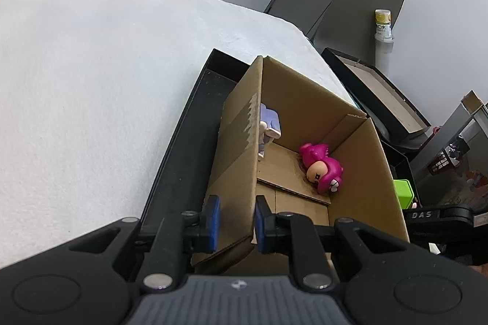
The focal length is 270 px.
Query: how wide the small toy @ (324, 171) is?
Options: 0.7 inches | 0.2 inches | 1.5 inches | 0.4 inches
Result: 1.5 inches
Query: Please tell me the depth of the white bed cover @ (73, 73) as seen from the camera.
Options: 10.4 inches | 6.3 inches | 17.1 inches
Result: 10.4 inches
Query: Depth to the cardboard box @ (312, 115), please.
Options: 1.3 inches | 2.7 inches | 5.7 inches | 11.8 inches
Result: 11.8 inches
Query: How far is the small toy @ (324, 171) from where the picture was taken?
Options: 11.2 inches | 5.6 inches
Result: 11.2 inches
